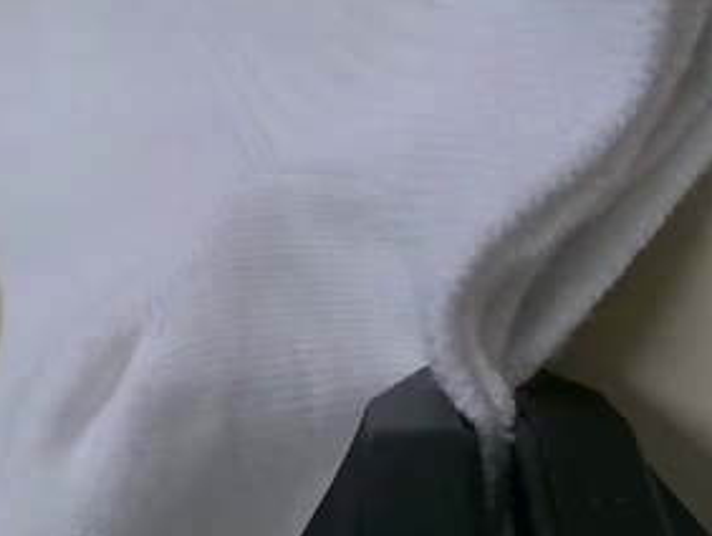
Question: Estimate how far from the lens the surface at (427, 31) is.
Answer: ~10.8 cm.

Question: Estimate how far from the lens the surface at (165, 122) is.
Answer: ~13.5 cm.

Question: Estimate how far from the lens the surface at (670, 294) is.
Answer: ~9.0 cm.

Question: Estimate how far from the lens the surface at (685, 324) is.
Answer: ~8.9 cm.

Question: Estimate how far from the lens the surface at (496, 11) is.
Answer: ~10.1 cm.

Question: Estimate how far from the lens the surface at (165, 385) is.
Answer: ~10.0 cm.

